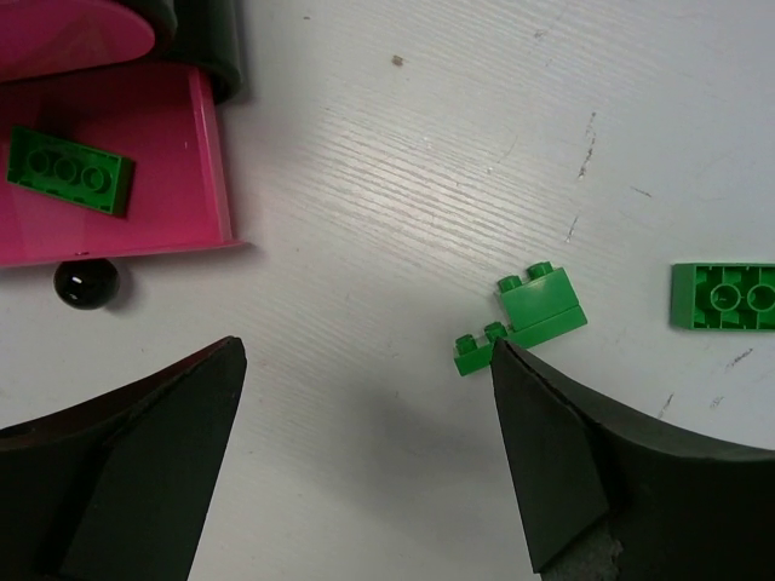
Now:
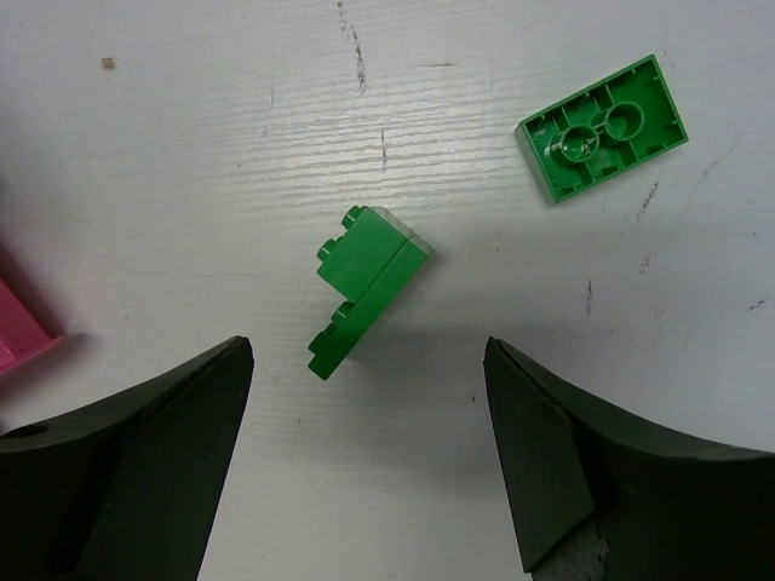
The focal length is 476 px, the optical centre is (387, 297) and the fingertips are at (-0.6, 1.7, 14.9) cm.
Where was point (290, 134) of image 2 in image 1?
[508, 182]
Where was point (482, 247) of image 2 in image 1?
[607, 333]
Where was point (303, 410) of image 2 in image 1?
[404, 388]
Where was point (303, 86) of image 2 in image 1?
[537, 155]
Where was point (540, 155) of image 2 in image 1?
[694, 291]
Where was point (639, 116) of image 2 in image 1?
[773, 300]
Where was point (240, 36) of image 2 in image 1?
[509, 96]
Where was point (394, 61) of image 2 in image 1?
[612, 172]
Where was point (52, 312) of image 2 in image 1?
[237, 217]
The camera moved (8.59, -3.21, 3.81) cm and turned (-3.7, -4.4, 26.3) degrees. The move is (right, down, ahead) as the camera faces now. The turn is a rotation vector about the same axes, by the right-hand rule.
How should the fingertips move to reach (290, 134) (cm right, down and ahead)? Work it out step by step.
In image 1: (508, 182)
Lens distortion: small
Without the rotation = (508, 182) rotated by (3.7, 4.4, -26.3) degrees = (476, 95)
Parallax in x = 476 - 290 = 186 px
Pixels from centre = 476 - 387 = 89 px
Depth = (focal length * move right - pixels from centre * move ahead) / parallax = (476 * 8.59 - 89 * 3.81) / 186 = (4088.84 - 339.09) / 186 = 3749.75 / 186 = 20.2 cm
Right of the camera = (x - centre x) * depth / focal length = (290 - 387) * 20.2 / 476 = -4.1 cm
Down from the camera = (y - centre y) * depth / focal length = (134 - 297) * 20.2 / 476 = -6.9 cm
Offset = (right, down, depth) - fingertips = (-4.1, -6.9, 20.2) - (-0.6, 1.7, 14.9) = (-3.5, -8.6, 5.3) cm
Is that point where the fingertips would close? no
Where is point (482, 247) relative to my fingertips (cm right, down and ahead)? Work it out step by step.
In image 1: (607, 333)
Lens distortion: small
Without the rotation = (607, 333) rotated by (3.7, 4.4, -26.3) degrees = (639, 190)
Parallax in x = 639 - 482 = 157 px
Pixels from centre = 639 - 387 = 252 px
Depth = (focal length * move right - pixels from centre * move ahead) / parallax = (476 * 8.59 - 252 * 3.81) / 157 = (4088.84 - 960.12) / 157 = 3128.72 / 157 = 19.9 cm
Right of the camera = (x - centre x) * depth / focal length = (482 - 387) * 19.9 / 476 = 4.0 cm
Down from the camera = (y - centre y) * depth / focal length = (247 - 297) * 19.9 / 476 = -2.1 cm
Offset = (right, down, depth) - fingertips = (4.0, -2.1, 19.9) - (-0.6, 1.7, 14.9) = (4.6, -3.8, 5.0) cm
Is that point where the fingertips would close? no
